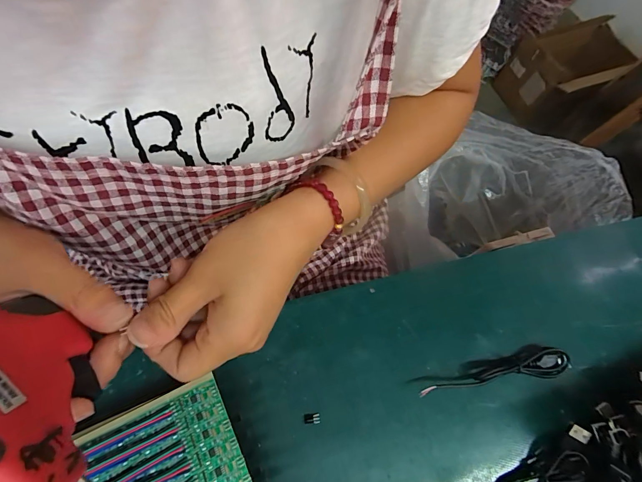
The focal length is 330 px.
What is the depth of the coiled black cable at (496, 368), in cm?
27.3
